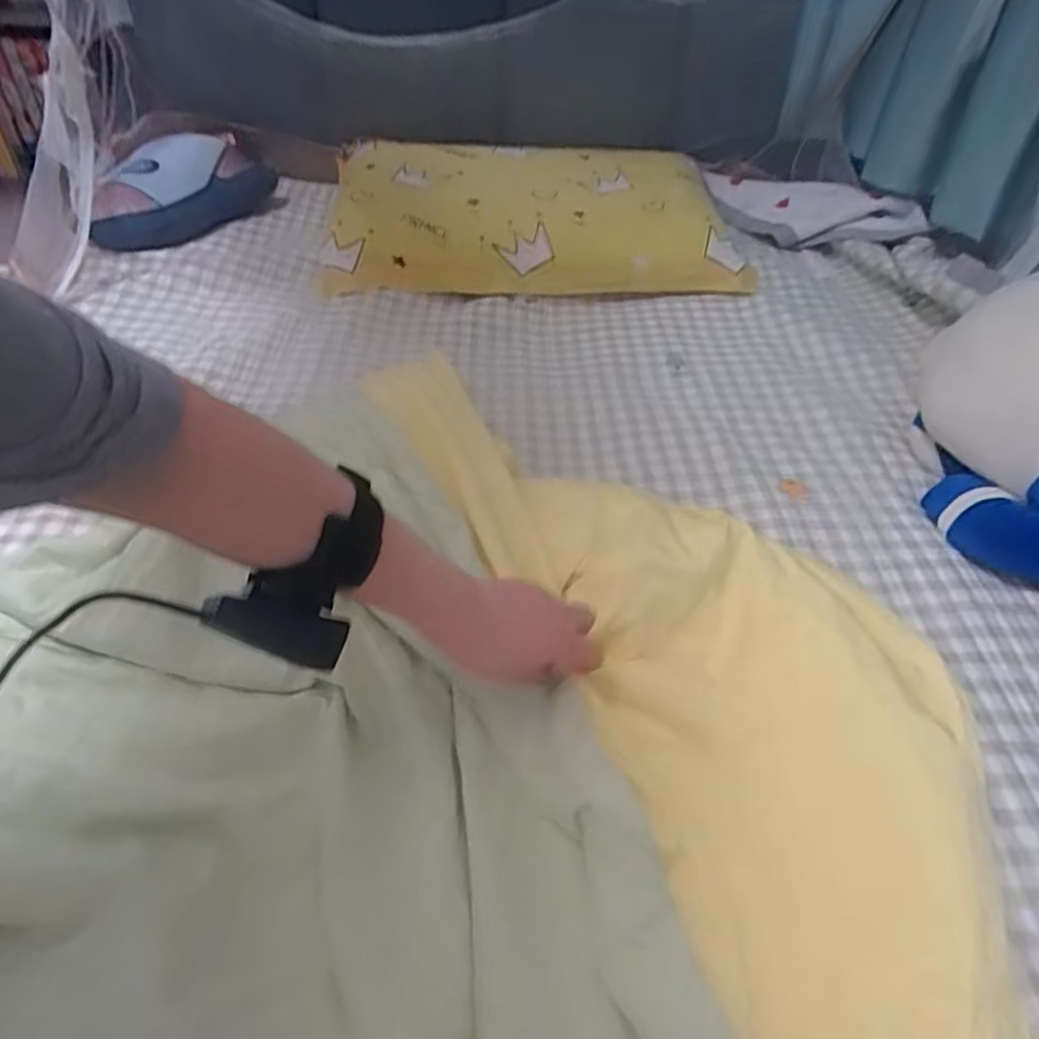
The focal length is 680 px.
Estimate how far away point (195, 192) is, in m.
0.990
